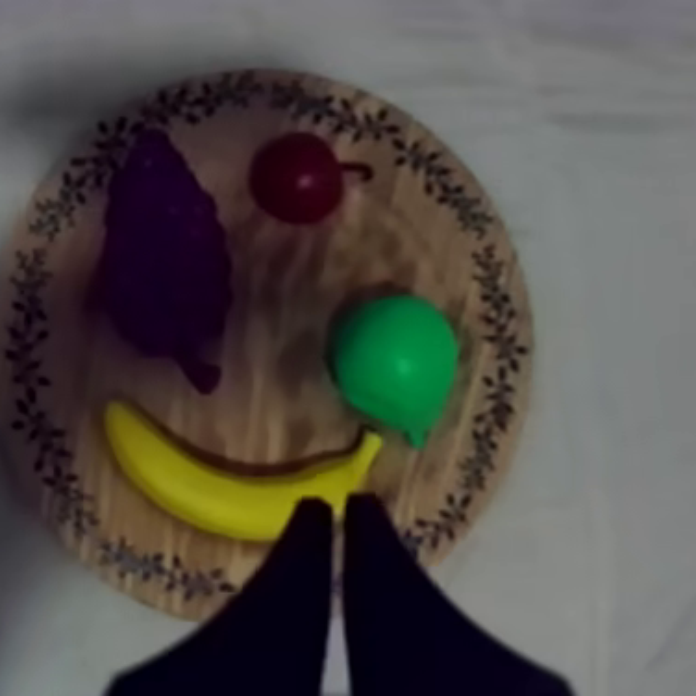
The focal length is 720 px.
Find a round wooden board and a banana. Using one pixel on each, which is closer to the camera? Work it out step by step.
Round wooden board: at (413, 237), depth ≈ 40.7 cm
Banana: at (236, 506), depth ≈ 34.4 cm
Comparison: 34.4 < 40.7
Closer: banana
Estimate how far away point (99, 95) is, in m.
0.346
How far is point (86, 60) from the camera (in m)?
0.343
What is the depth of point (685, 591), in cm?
49.6
